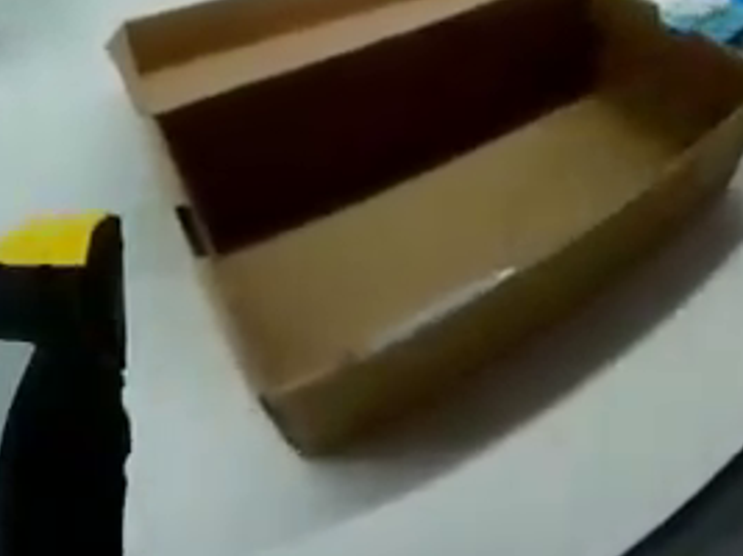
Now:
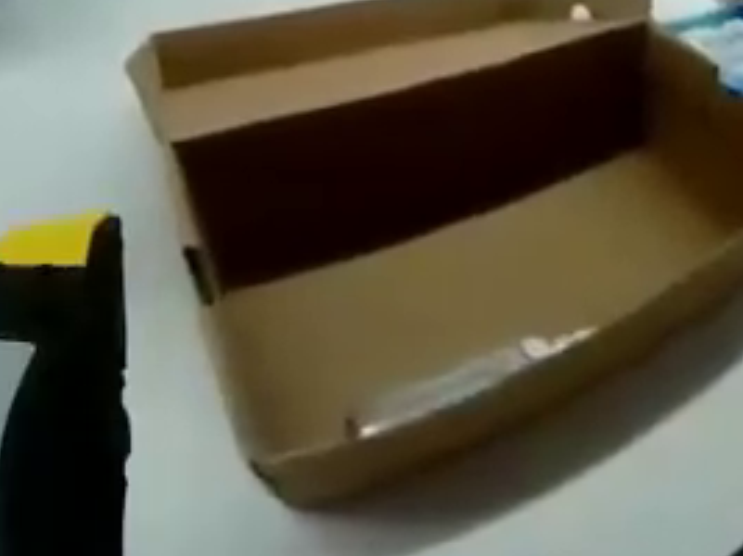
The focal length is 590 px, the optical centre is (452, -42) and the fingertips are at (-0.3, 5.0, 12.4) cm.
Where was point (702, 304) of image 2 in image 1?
[655, 236]
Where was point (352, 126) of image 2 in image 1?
[320, 86]
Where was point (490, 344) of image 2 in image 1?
[470, 276]
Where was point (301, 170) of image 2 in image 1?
[278, 129]
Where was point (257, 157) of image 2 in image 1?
[236, 121]
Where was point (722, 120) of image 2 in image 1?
[666, 60]
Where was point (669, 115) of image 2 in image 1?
[615, 58]
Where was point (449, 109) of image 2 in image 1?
[409, 64]
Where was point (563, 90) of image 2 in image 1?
[513, 40]
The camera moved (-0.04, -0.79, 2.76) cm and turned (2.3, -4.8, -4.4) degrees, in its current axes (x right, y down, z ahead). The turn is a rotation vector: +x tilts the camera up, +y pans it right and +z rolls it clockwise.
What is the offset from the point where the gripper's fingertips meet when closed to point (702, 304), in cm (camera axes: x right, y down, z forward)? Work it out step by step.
Same point in image 1: (655, 236)
Lens distortion: too large to triangulate
Estimated depth ≈ 23.6 cm
Right of the camera ≈ 12.4 cm
Down from the camera ≈ 17.2 cm
Offset = (right, down, depth) − fingertips = (12.4, 17.2, 23.6) − (-0.3, 5.0, 12.4) = (12.7, 12.2, 11.2) cm
Would the fingertips close on that exact spot? no
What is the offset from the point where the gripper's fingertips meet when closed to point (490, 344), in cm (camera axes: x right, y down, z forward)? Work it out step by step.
Same point in image 1: (470, 276)
Lens distortion: too large to triangulate
Estimated depth ≈ 23.9 cm
Right of the camera ≈ 1.8 cm
Down from the camera ≈ 18.6 cm
Offset = (right, down, depth) − fingertips = (1.8, 18.6, 23.9) − (-0.3, 5.0, 12.4) = (2.1, 13.6, 11.5) cm
Would the fingertips close on that exact spot? no
